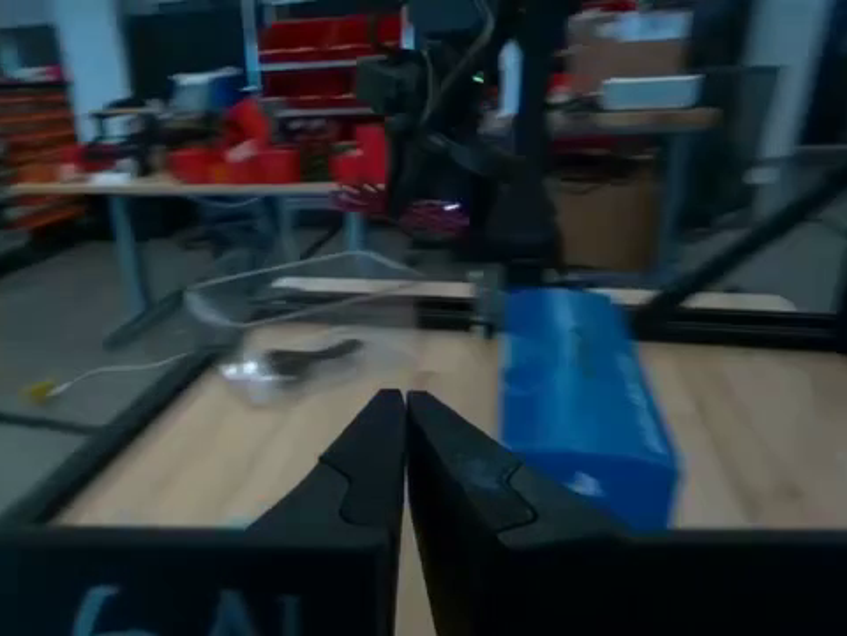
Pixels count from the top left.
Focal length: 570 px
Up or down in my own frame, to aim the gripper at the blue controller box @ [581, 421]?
down
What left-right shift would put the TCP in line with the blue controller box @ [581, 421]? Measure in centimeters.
right: 7.7
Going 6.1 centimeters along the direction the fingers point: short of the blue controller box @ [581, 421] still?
yes
